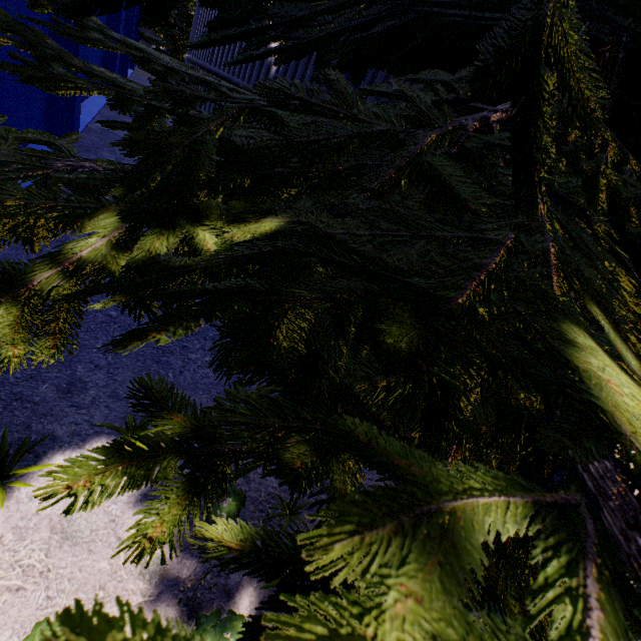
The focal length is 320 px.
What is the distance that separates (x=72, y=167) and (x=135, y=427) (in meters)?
1.98

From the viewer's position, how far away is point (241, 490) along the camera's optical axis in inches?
106

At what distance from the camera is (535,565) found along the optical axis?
1.51 metres

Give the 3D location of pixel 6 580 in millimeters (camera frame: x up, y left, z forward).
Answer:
(-1462, 1766, 1803)

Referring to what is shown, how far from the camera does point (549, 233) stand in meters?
1.68

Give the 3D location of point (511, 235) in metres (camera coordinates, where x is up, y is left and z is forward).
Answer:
(0.42, -0.96, 1.60)

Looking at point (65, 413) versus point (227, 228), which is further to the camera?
point (65, 413)

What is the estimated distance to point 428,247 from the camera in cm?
142

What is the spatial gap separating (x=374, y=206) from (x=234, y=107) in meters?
1.16

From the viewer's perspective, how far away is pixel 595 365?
0.99 metres

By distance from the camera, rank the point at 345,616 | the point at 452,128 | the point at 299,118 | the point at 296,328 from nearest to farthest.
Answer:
the point at 345,616 < the point at 296,328 < the point at 299,118 < the point at 452,128

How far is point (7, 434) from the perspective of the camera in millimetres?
2279

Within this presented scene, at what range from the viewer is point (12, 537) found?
1950mm

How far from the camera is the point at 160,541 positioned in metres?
1.03

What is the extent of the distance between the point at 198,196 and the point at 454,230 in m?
1.35

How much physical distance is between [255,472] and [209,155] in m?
2.61

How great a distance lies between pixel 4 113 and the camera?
16.8 feet

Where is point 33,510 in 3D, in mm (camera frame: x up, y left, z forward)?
(-1238, 1871, 2090)

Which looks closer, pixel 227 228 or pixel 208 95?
pixel 227 228

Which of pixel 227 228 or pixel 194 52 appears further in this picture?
pixel 194 52

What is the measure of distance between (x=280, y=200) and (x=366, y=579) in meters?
1.58

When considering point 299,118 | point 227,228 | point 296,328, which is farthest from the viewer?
point 299,118

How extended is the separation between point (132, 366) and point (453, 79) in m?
4.23
